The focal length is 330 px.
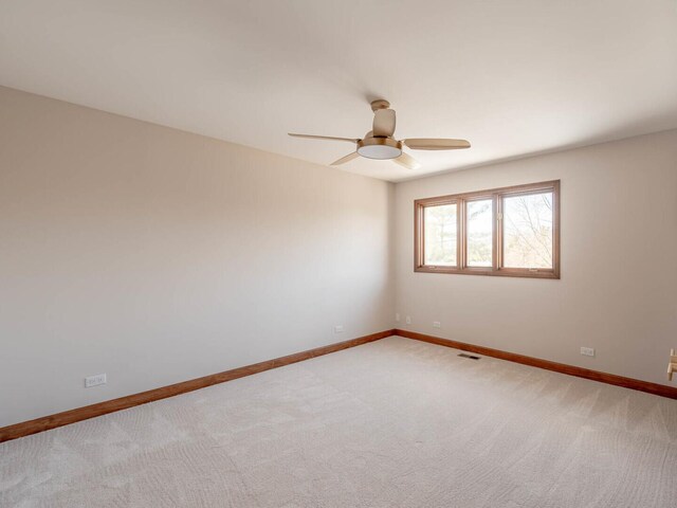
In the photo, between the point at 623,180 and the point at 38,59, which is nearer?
the point at 38,59

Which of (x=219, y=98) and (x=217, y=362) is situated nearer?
(x=219, y=98)

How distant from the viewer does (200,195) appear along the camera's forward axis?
136 inches

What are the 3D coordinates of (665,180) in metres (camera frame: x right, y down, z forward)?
(3.20, -0.72, 3.26)

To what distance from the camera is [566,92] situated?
99.3 inches

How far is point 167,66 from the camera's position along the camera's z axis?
2.21 m

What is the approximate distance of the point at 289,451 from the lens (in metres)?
2.35

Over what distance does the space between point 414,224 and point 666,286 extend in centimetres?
305

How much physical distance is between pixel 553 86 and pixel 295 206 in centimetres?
290

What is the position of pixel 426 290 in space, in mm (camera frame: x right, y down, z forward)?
(1397, 577, 5270)

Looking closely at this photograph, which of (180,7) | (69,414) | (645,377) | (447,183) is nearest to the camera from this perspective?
(180,7)

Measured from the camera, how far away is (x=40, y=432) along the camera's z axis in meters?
2.55

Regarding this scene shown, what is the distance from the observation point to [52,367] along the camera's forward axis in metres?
2.65

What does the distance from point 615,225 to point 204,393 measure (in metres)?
4.61

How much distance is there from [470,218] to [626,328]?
2198 mm

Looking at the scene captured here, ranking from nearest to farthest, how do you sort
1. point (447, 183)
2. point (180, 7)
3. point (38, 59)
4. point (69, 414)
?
point (180, 7) < point (38, 59) < point (69, 414) < point (447, 183)

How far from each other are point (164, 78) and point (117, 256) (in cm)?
157

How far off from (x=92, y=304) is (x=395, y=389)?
2.90 metres

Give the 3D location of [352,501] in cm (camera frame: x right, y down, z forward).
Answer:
(8, 139, 188)

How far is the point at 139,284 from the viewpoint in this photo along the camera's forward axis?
10.1 feet

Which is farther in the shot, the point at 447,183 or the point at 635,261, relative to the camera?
the point at 447,183

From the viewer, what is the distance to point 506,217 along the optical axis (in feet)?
14.7

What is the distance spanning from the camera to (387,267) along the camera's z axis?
18.4ft
